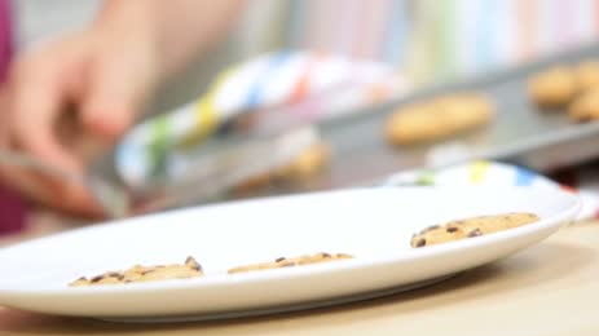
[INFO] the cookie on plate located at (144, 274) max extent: 62 mm.
